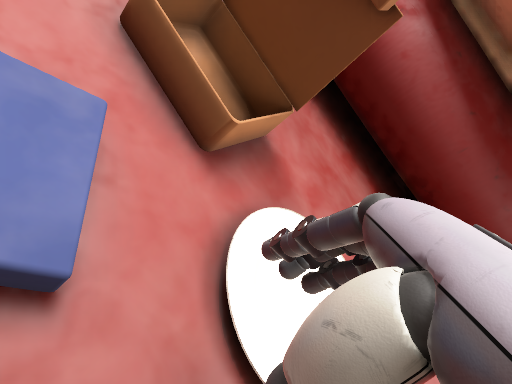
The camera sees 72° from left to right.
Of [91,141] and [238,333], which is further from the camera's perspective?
[238,333]

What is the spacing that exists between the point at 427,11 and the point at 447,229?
1.706 ft

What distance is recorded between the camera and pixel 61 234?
7.15 inches

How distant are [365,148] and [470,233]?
59.1 centimetres

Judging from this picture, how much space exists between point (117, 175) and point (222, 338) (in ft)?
0.454

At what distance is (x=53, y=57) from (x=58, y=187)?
5.23 inches

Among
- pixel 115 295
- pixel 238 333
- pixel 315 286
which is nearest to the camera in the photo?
pixel 315 286

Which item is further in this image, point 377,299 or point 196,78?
point 196,78

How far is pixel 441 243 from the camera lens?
0.258 ft

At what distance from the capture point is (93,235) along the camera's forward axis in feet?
0.729

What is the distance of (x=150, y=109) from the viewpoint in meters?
0.312

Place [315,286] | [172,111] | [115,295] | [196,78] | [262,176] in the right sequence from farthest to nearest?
[262,176], [172,111], [196,78], [115,295], [315,286]

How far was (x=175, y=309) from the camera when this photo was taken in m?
0.236

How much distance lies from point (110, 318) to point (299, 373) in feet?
0.523

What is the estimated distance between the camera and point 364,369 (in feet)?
0.237

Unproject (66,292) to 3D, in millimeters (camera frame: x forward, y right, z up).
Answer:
(196, -105, -56)

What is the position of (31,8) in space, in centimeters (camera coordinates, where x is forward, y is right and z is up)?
(27.6, -17.5, 14.3)

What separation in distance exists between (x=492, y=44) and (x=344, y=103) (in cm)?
25.0

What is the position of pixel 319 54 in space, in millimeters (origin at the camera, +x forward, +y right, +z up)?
(355, 64, 138)

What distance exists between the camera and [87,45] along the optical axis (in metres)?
0.298

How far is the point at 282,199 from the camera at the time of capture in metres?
0.384

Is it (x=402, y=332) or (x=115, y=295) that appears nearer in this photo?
(x=402, y=332)

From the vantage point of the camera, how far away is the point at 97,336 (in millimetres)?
196
